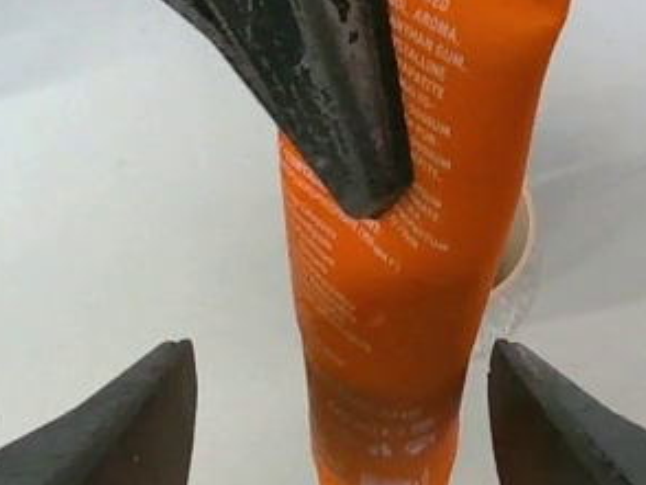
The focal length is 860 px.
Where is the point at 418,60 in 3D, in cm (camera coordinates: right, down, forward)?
(1.0, -1.9, 8.9)

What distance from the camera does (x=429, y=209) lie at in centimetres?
10.4

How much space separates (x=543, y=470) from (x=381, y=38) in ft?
0.189

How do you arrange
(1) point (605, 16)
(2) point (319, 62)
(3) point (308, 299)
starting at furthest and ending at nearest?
(1) point (605, 16)
(3) point (308, 299)
(2) point (319, 62)

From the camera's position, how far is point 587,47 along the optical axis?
499 mm

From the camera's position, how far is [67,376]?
0.450 m

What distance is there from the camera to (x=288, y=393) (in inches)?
17.46

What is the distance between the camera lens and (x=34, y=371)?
17.79 inches

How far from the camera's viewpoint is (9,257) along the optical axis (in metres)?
0.472

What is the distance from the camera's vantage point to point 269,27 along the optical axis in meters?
0.090

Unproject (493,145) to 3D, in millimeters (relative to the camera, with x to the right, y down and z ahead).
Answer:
(18, -10, 93)

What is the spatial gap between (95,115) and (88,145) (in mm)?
19

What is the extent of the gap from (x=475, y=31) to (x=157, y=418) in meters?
0.068

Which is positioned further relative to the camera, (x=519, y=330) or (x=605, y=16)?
(x=605, y=16)

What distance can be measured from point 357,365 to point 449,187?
0.045 meters

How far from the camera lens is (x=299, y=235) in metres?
0.121

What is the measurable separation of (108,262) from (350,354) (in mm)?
356

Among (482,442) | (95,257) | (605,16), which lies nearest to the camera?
(482,442)

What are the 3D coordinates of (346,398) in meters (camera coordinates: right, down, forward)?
(0.004, 0.026, 0.145)

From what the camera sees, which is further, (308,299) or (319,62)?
(308,299)

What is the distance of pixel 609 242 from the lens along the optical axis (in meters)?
0.462

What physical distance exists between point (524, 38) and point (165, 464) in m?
0.079

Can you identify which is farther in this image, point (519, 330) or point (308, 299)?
point (519, 330)
